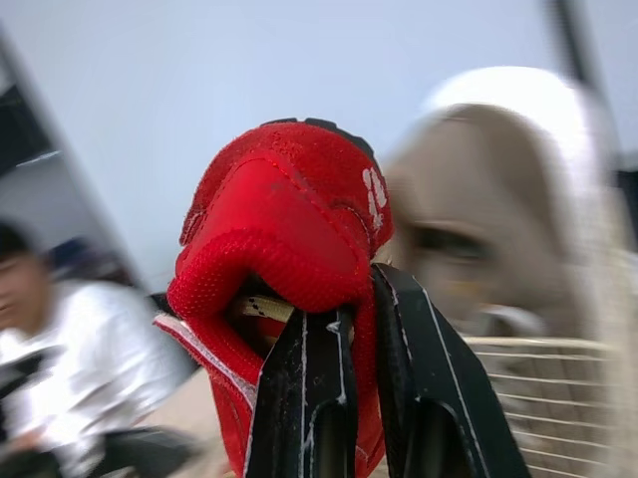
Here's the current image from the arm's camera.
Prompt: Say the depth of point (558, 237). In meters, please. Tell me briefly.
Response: The distance between the lens and point (558, 237) is 0.165 meters.

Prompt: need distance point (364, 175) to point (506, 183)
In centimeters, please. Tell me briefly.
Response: The straight-line distance between point (364, 175) and point (506, 183) is 9.0 centimeters.

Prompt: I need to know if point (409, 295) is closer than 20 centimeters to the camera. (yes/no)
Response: Yes

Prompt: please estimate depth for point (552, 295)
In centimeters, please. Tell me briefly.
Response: The range from the camera to point (552, 295) is 17.2 centimeters.

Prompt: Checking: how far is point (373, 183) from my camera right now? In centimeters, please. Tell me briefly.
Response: Seen from the camera, point (373, 183) lies at a depth of 10.1 centimeters.

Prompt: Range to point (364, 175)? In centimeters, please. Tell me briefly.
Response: The camera sees point (364, 175) at a depth of 9.9 centimeters.

